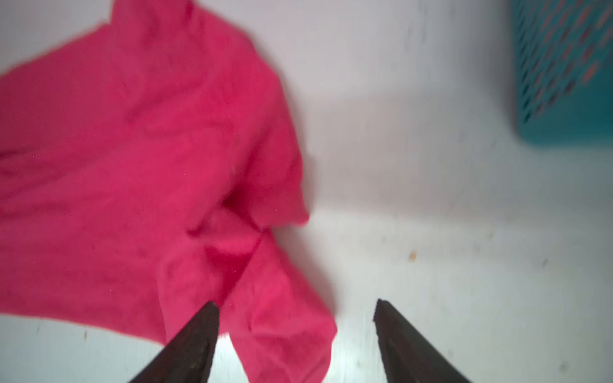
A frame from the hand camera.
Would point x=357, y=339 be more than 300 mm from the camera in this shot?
No

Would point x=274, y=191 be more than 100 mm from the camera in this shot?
Yes

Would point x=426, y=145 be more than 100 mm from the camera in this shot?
Yes

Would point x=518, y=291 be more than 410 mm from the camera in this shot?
No

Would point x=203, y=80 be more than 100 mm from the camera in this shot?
Yes

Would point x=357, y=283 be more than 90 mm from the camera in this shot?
Yes

